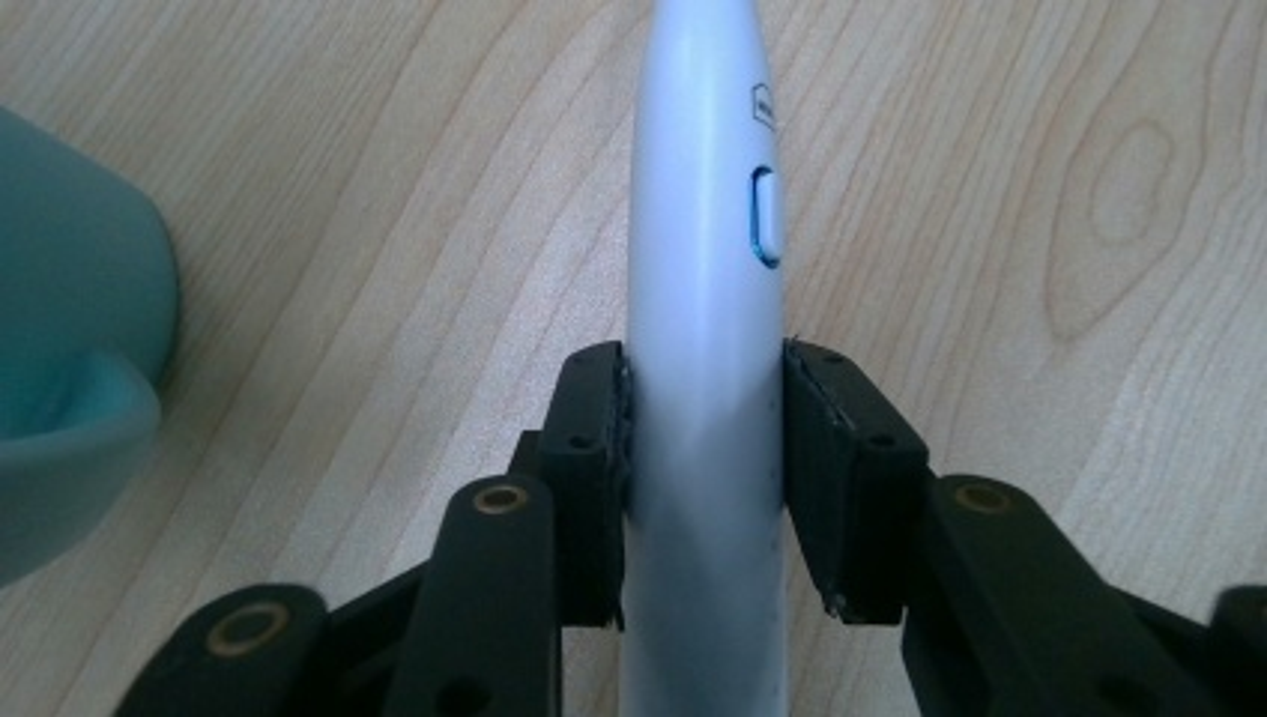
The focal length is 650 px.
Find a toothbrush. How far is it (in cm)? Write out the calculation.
Location: (703, 345)
Endpoints: (626, 358), (781, 358)
Size in the image = 781 − 626 = 155 px
True size ≈ 2.2 cm
Distance from the camera = focal length × true size ÷ size in the image = 650 × 2.2 ÷ 155 = 9.2 cm
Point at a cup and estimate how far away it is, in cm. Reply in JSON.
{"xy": [70, 389], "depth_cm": 9.5}
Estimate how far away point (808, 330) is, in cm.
11.6
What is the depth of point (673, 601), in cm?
8.7
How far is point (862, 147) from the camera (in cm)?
11.9
